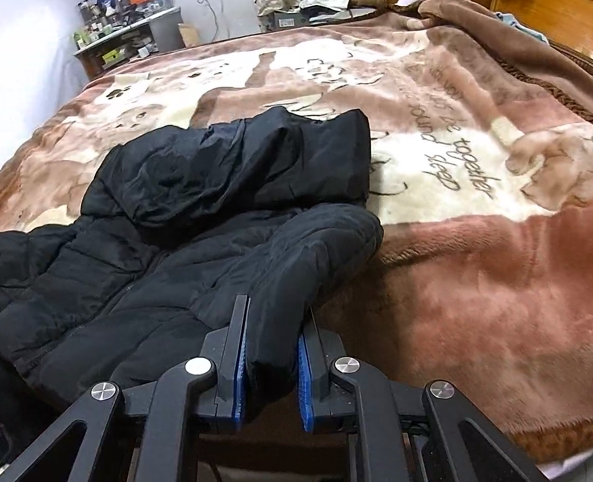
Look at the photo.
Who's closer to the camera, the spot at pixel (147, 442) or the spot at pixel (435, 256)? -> The spot at pixel (147, 442)
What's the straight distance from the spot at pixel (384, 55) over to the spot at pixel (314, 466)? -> About 38.9 in
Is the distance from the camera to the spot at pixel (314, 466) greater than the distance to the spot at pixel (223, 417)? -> Yes
